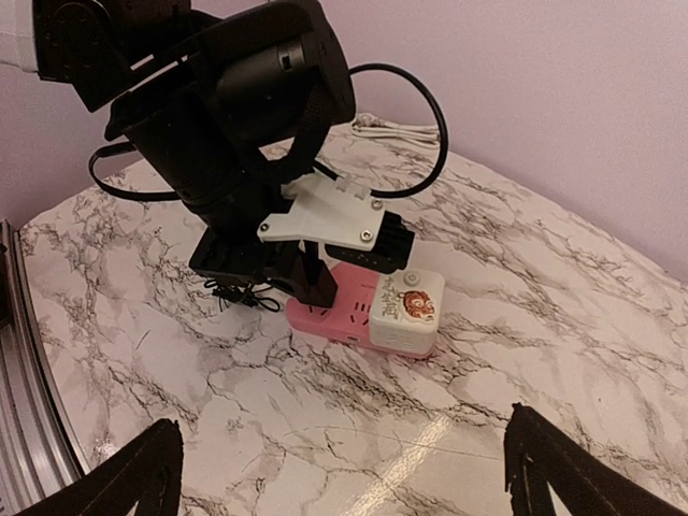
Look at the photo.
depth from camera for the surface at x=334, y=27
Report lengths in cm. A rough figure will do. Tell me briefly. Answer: 69 centimetres.
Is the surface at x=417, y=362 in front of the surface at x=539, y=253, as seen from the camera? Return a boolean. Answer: true
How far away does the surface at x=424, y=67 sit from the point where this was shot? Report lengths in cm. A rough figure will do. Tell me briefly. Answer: Its depth is about 61 centimetres.
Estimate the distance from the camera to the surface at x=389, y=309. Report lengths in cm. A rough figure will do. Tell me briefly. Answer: Depth: 29 centimetres.
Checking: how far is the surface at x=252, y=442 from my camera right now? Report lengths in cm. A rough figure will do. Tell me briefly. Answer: It's roughly 29 centimetres from the lens.
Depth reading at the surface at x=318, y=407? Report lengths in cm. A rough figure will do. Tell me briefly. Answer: Around 32 centimetres.
